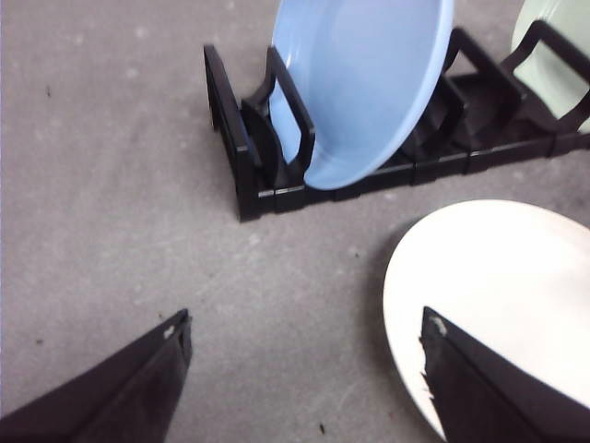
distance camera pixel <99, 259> 30.0 centimeters
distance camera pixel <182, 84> 42.2 centimeters
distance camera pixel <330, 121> 34.4 centimeters
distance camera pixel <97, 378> 8.6 centimeters
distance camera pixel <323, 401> 25.9 centimeters
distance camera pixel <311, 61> 37.1 centimeters
